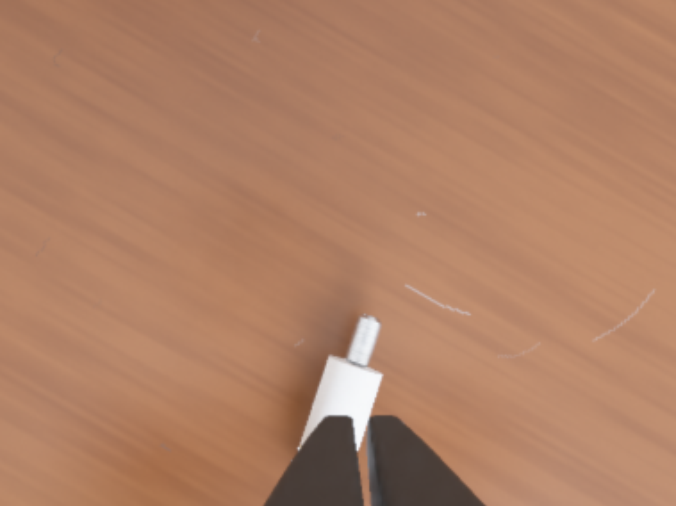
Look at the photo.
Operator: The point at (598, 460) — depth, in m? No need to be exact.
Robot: Close to 0.17 m.
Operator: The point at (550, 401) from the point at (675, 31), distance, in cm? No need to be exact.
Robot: Approximately 9 cm.
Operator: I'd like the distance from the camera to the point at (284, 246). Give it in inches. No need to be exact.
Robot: I'd estimate 7 in.
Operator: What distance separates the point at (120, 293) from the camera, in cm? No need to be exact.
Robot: That's 16 cm.
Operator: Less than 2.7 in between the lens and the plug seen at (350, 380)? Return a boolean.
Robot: false
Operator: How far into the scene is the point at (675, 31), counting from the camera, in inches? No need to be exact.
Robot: That's 7 in.
